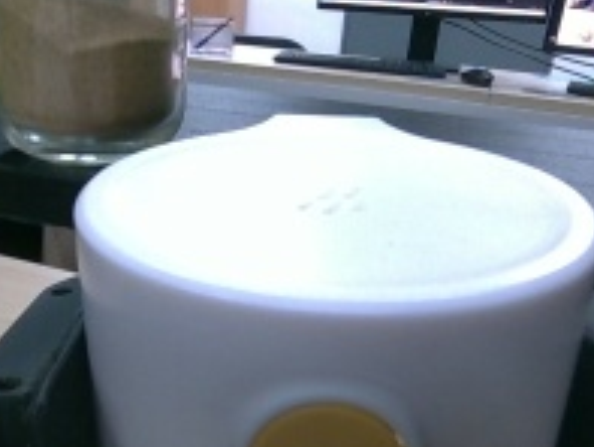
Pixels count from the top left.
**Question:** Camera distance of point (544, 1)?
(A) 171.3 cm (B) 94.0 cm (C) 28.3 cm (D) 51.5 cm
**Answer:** A

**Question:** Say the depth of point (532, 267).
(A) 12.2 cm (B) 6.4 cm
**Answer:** B

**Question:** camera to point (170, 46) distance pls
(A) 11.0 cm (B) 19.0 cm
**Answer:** B

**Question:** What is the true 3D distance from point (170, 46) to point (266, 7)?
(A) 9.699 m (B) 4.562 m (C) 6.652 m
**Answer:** B

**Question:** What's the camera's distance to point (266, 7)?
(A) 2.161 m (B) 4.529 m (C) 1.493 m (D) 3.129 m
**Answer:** B

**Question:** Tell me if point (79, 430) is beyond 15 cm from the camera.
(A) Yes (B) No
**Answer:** B

